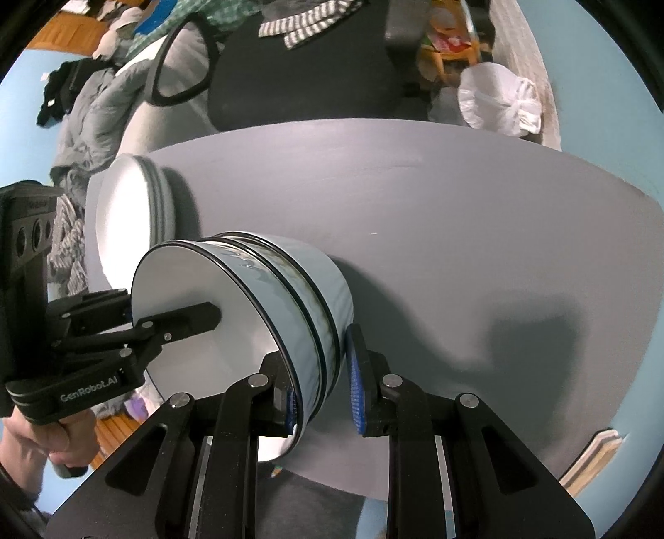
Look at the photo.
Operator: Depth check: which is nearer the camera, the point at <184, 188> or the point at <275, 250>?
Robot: the point at <275, 250>
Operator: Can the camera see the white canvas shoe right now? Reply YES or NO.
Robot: NO
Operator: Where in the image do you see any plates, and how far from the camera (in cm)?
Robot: <124, 216>, 27.6 centimeters
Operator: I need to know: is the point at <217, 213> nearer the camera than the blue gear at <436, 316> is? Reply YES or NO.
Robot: not in view
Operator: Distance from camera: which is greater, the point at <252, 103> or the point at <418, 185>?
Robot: the point at <252, 103>
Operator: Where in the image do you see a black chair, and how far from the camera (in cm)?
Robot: <315, 70>, 37.5 centimeters
